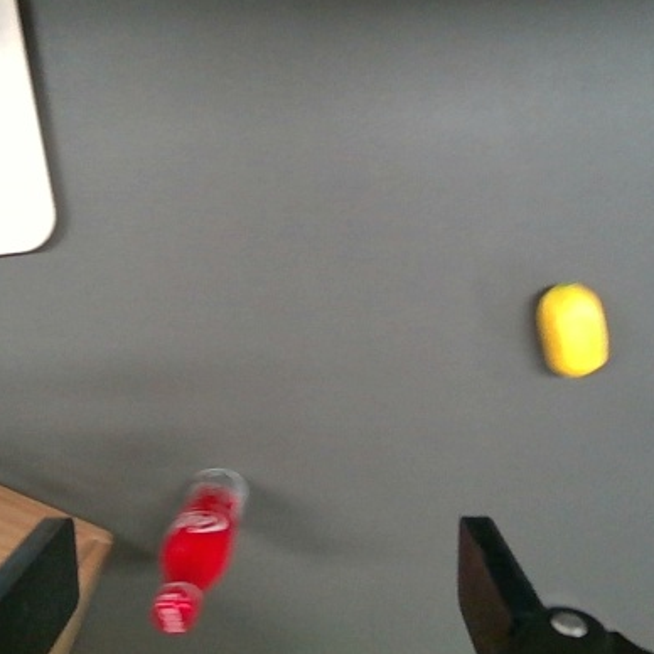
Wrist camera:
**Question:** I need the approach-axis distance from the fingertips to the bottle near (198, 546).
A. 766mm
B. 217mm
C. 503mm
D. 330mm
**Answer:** D.

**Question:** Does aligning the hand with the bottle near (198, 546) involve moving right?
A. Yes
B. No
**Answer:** B.

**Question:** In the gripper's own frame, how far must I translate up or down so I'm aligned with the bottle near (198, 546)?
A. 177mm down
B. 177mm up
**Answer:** A.

